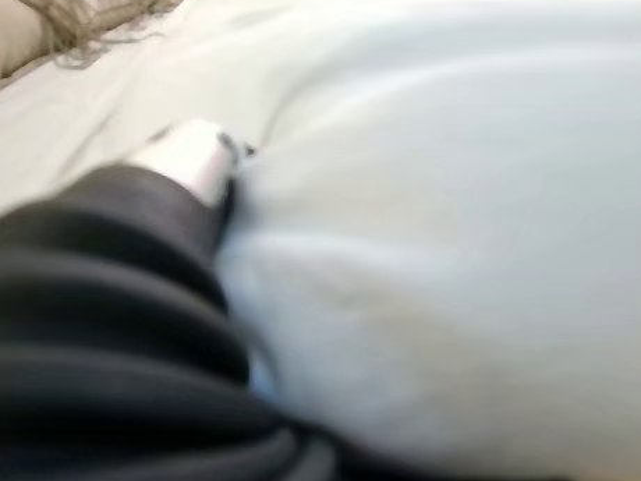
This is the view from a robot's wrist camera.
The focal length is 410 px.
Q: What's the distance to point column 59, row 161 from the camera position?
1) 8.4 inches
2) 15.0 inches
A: 2
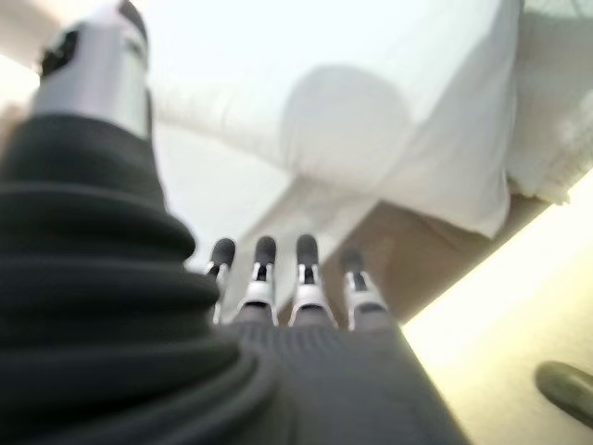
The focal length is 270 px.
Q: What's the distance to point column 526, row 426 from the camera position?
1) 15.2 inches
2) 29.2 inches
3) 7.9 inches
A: 1
